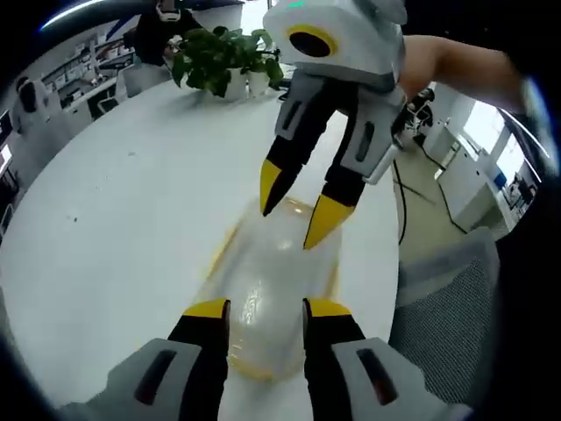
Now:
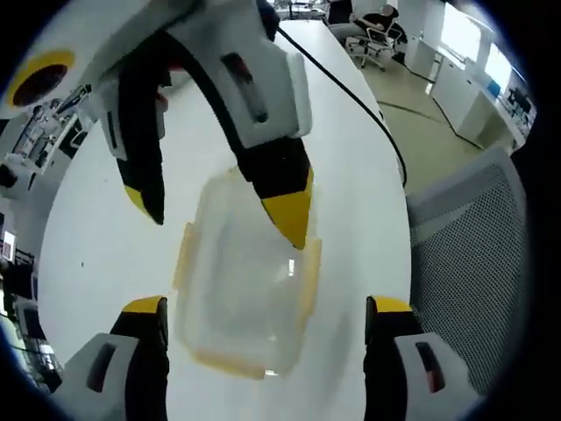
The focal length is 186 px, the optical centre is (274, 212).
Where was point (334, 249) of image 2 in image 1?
[336, 288]
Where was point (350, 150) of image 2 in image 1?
[364, 213]
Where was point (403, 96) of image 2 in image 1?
[413, 178]
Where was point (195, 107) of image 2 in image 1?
[240, 127]
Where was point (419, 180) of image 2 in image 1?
[406, 258]
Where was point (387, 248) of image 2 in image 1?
[377, 298]
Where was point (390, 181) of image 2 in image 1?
[390, 247]
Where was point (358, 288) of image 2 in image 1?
hidden
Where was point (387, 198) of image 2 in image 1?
[385, 259]
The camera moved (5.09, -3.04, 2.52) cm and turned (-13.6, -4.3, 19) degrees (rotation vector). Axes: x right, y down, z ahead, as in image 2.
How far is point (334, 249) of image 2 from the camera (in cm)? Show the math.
In image 1: (336, 288)
Lens distortion: too large to triangulate
Depth ≈ 20.9 cm
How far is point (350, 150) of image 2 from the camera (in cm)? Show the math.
In image 1: (364, 213)
Lens distortion: too large to triangulate
Depth ≈ 26.5 cm
